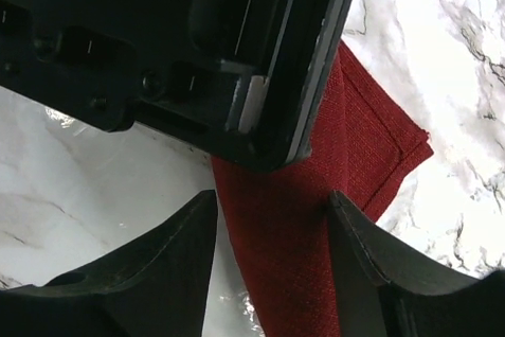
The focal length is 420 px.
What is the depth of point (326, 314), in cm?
15.9
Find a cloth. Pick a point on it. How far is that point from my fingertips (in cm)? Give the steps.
Where the fingertips would meet: at (270, 201), depth ~ 14.9 cm
Cloth: at (367, 144), depth ~ 19.4 cm
Ahead = object depth - fingertip depth = 19.4 - 14.9 = 4.5 cm
Right of the fingertips ~ 4.3 cm
Down from the fingertips ~ -2.0 cm
Total distance = sqrt(ahead**2 + right**2 + down**2) = sqrt(4.5**2 + 4.3**2 + (-2.0)**2) = 6.5 cm
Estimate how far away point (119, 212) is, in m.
0.17
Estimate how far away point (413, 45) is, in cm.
19.3
